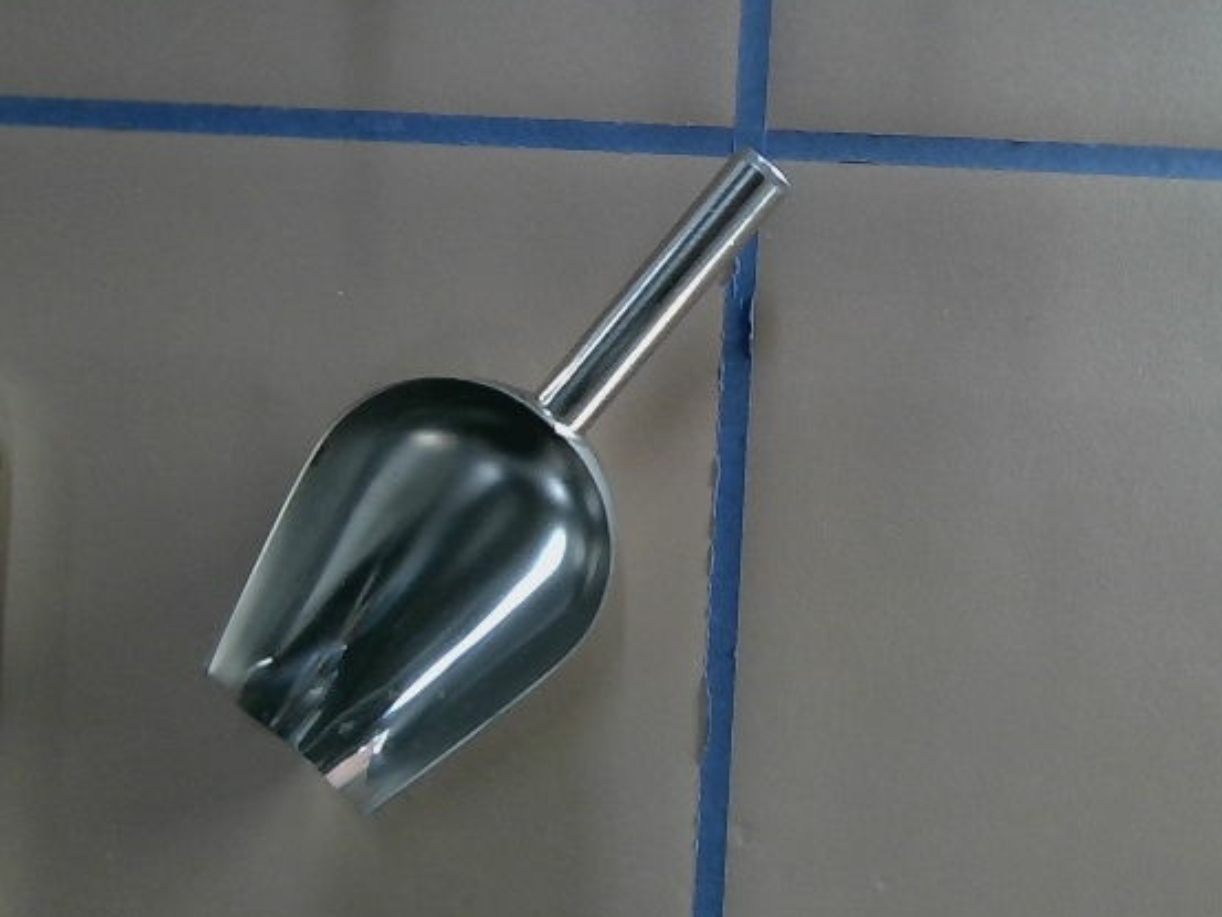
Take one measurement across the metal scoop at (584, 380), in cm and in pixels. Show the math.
Physical span ≈ 23.1 cm
Opposite edges: (283, 738), (769, 162)
Span in pixels = √((769 - 283)² + (738 - 162)²) = 754 px
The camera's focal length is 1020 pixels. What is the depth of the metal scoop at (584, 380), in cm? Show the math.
Distance = focal length × physical span / span in pixels = 1020 × 23.1 / 754 = 31.2 cm
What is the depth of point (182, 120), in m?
0.349
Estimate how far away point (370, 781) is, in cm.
32.3
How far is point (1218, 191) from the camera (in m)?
0.345
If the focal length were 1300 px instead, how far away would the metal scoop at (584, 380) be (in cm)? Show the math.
Distance = focal length × physical span / span in pixels = 1300 × 23.1 / 754 = 39.8 cm
